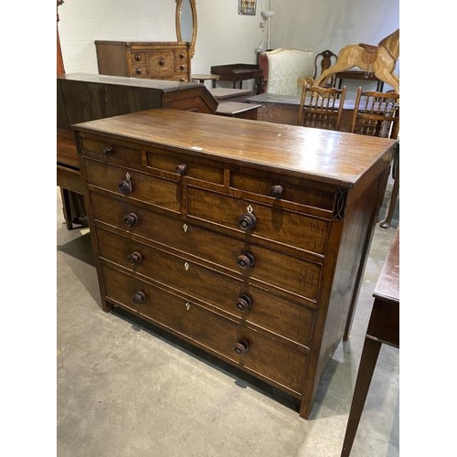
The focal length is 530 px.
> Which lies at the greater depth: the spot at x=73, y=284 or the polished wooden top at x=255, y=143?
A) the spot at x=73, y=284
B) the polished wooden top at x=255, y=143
A
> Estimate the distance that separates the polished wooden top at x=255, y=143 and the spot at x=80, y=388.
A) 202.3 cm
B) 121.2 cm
B
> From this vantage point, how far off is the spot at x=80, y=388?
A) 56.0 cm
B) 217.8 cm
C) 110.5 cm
B
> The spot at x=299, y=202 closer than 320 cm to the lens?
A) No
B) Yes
B
